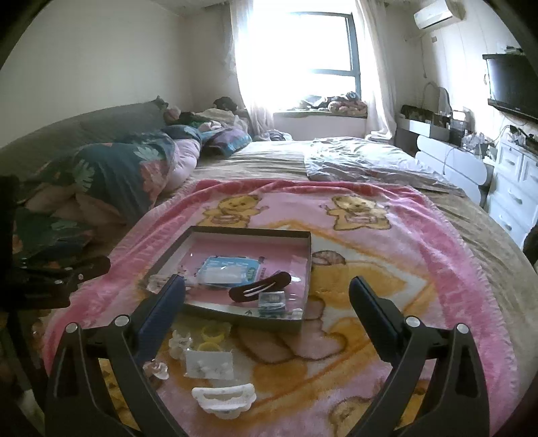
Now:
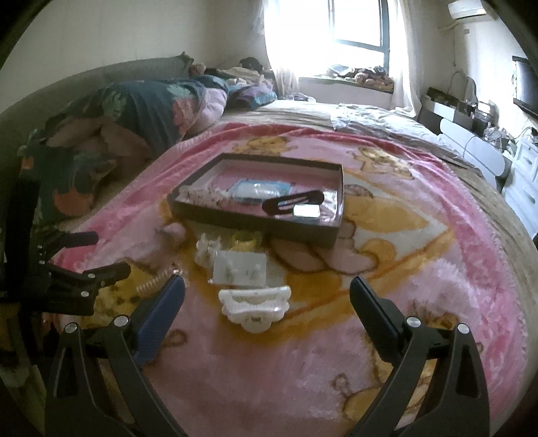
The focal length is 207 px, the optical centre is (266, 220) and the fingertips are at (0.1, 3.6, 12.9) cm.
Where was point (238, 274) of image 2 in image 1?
[208, 370]
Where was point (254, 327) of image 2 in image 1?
[224, 416]
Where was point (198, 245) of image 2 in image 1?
[170, 344]
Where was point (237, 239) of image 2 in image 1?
[206, 333]
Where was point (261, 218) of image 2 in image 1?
[227, 313]
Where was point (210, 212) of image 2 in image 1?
[179, 304]
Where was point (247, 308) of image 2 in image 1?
[216, 405]
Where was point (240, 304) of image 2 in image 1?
[210, 400]
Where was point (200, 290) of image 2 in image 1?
[178, 383]
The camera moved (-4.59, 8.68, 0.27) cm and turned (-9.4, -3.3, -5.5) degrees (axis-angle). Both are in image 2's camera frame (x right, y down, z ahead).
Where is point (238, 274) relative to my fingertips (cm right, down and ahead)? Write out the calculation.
Same point in image 1: (208, 370)
Lens distortion: too large to triangulate
Estimated depth ≈ 23.9 cm
Right of the camera ≈ -3.4 cm
Down from the camera ≈ 6.3 cm
Offset = (right, down, depth) − fingertips = (-3.4, 6.3, 23.9) − (0.1, 3.6, 12.9) = (-3.5, 2.7, 11.0) cm
Between the fingers? no
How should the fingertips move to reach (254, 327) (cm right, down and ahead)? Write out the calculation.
Same point in image 1: (224, 416)
Lens distortion: too large to triangulate
Estimated depth ≈ 19.0 cm
Right of the camera ≈ -1.3 cm
Down from the camera ≈ 10.8 cm
Offset = (right, down, depth) − fingertips = (-1.3, 10.8, 19.0) − (0.1, 3.6, 12.9) = (-1.4, 7.2, 6.1) cm
Between the fingers? no
